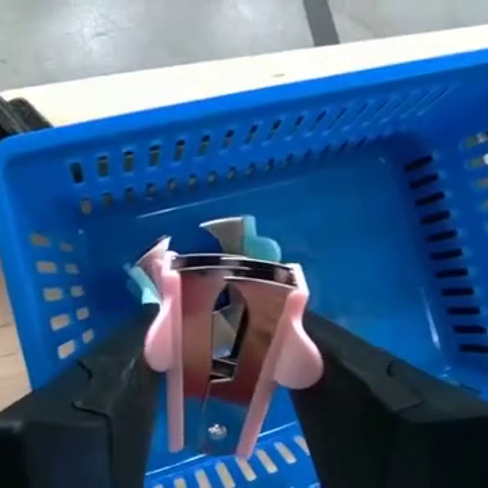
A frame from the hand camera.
<question>For the longest reach from an image edge to the blue bin near (420,244), should the arm enter from the left or right edge?
A. right B. left</question>
<answer>B. left</answer>
<question>If this photo were printed on thin paper and viewed from the back against a light, which side would the blue bin near (420,244) be on, left or right?
A. right B. left</question>
<answer>B. left</answer>
